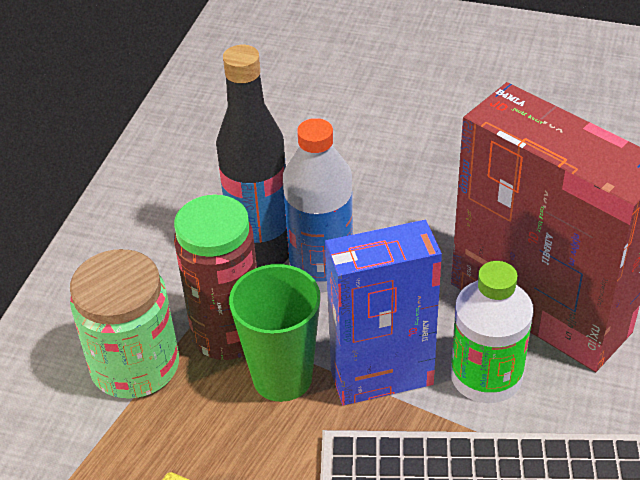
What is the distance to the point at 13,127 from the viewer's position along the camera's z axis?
265.9 cm

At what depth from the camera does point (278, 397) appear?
965 mm

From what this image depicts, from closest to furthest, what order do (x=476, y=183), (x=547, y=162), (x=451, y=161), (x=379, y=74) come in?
(x=547, y=162)
(x=476, y=183)
(x=451, y=161)
(x=379, y=74)

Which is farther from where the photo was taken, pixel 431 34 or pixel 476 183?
pixel 431 34

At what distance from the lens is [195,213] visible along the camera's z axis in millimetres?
921

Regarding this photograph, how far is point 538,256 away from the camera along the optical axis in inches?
37.22

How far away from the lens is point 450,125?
1217mm

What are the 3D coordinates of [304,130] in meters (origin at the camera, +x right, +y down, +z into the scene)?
(-0.013, -0.092, 0.954)

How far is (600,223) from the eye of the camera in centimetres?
87.1

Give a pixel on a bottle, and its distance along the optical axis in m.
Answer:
(316, 198), 0.970 m

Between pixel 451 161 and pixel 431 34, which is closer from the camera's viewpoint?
pixel 451 161

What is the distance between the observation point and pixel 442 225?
111.2cm

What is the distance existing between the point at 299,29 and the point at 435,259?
566 mm

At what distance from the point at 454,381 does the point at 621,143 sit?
0.248 m

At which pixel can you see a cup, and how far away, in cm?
(277,309), 96.7 cm

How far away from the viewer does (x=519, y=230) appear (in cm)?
94.3

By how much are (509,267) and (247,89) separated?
0.260m

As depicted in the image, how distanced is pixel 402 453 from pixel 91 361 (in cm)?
27.1

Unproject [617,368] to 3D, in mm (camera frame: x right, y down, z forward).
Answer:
(258, 112, 983)
